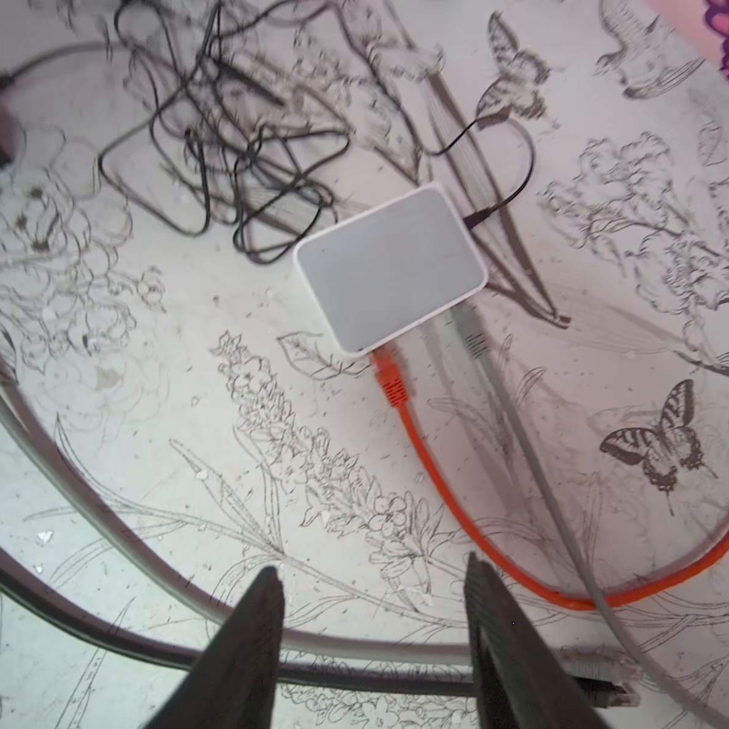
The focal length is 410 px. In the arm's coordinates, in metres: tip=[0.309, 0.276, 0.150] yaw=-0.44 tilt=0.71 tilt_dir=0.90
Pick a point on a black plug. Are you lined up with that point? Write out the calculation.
Black plug: at (609, 692)
Spot straight below the gripper: (321, 511)
Offset right in the image ≈ 0.164 m
Offset up in the image ≈ -0.095 m
Image right, in the arm's axes = (cos(yaw), sin(yaw)) = (cos(-0.44), sin(-0.44)) = (0.905, -0.426)
Image up, in the arm's axes = (-sin(yaw), cos(yaw)) = (0.426, 0.905)
Move = offset right × image right + offset up × image up = 0.164 × (0.905, -0.426) + (-0.095) × (0.426, 0.905) = (0.108, -0.156) m
New position = tip + move = (0.309, 0.276) + (0.108, -0.156) = (0.417, 0.120) m
Distance to move = √(0.108² + (-0.156)²) = 0.190 m
Lined up (within 0.02 m)? 0.190 ≥ 0.02, so no
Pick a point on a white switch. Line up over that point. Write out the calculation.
White switch: at (389, 267)
Spot straight below the gripper: (321, 511)
Offset right in the image ≈ 0.033 m
Offset up in the image ≈ 0.127 m
Image right, in the arm's axes = (cos(yaw), sin(yaw)) = (cos(-0.44), sin(-0.44)) = (0.905, -0.426)
Image up, in the arm's axes = (-sin(yaw), cos(yaw)) = (0.426, 0.905)
Move = offset right × image right + offset up × image up = 0.033 × (0.905, -0.426) + 0.127 × (0.426, 0.905) = (0.084, 0.101) m
New position = tip + move = (0.309, 0.276) + (0.084, 0.101) = (0.393, 0.377) m
Distance to move = √(0.084² + 0.101²) = 0.131 m
Already lined up (within 0.02 m)? 0.131 ≥ 0.02, so no
